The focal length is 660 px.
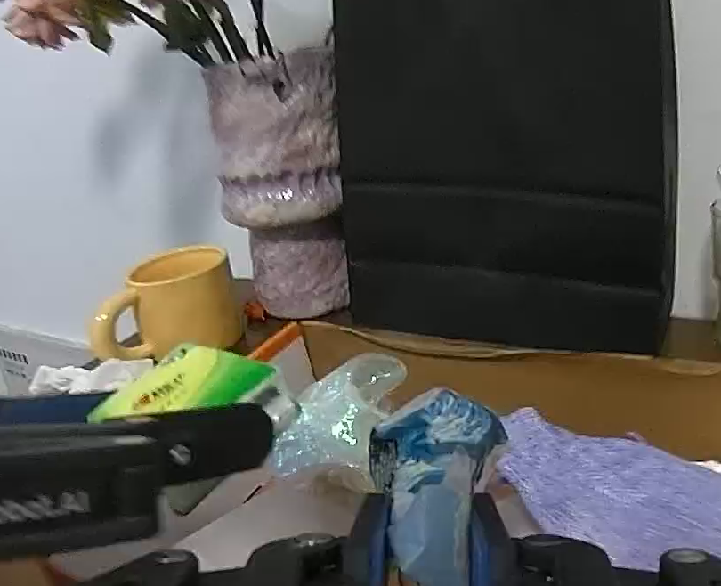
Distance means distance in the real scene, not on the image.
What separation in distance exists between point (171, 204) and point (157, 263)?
223 mm

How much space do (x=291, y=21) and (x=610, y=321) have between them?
42.2 cm

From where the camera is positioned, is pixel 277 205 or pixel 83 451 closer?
pixel 83 451

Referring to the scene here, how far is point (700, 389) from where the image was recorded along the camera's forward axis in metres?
0.31

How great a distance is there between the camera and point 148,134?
0.79 m

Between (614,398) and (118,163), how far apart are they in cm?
71.5

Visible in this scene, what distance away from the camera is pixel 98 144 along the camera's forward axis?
0.84 meters

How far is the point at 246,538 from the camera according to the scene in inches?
11.06

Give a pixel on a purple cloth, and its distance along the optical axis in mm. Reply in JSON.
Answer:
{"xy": [658, 505], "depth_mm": 224}

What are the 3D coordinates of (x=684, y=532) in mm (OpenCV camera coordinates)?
(116, 85, 207)

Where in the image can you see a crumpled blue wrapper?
[435,469]

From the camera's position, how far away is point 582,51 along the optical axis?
0.40m

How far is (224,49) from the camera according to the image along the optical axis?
527 mm

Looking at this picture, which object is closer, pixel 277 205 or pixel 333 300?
pixel 277 205

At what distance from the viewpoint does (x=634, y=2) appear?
1.184 ft

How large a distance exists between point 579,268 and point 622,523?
257 millimetres

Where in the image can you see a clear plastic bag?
(337,416)

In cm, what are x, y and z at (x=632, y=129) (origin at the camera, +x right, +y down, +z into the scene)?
(17.2, -10.8, 39.2)

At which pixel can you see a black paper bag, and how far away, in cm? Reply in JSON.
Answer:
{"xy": [506, 131], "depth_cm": 44.6}

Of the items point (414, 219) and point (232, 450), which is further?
point (414, 219)

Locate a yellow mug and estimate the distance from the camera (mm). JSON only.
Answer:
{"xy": [177, 305], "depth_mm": 541}

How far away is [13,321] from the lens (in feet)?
3.78
